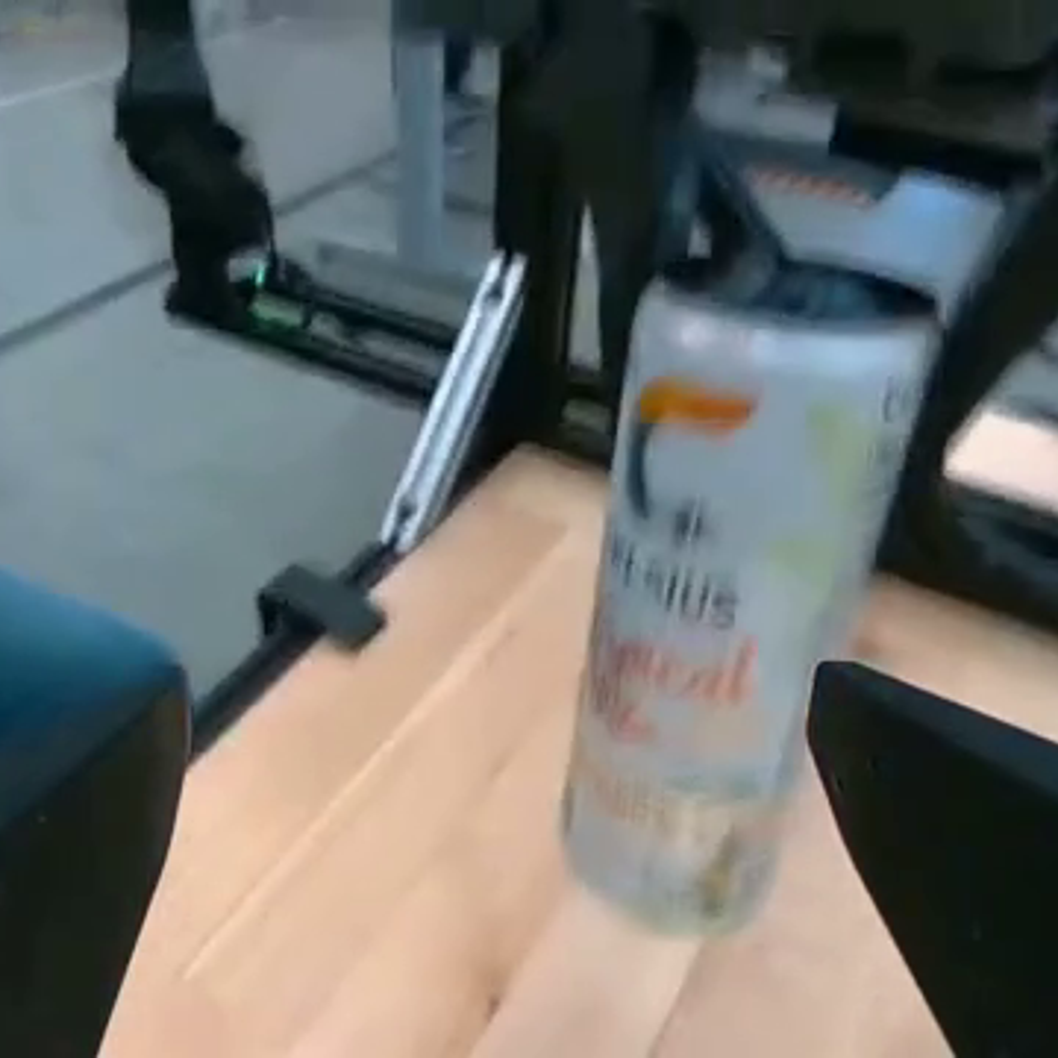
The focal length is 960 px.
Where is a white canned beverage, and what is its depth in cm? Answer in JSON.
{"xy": [777, 371], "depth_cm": 17.1}
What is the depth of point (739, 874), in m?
0.233
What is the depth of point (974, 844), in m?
0.080
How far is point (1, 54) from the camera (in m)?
3.839
